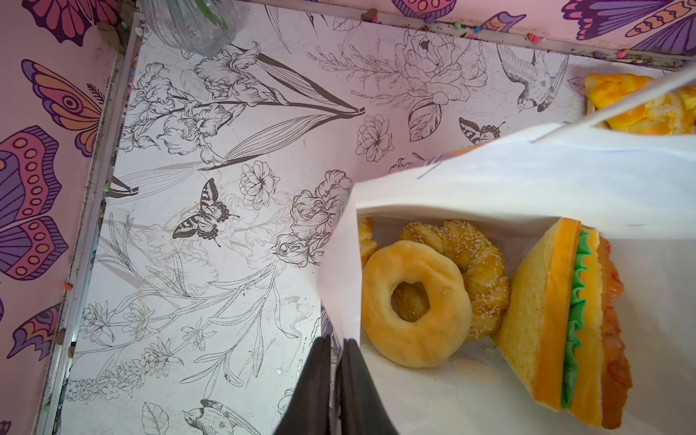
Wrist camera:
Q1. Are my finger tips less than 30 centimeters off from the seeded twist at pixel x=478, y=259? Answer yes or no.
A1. Yes

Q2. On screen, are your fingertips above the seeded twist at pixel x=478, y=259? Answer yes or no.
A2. No

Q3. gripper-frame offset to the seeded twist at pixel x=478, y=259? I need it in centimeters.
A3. 10.5 right, 2.5 down, 8.7 forward

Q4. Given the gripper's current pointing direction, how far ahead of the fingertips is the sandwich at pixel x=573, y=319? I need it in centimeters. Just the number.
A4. 4.4

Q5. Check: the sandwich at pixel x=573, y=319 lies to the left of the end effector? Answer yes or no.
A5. No

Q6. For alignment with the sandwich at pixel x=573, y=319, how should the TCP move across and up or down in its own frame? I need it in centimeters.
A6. 14.4 right, 3.5 down

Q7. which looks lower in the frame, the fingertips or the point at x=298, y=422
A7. The point at x=298, y=422

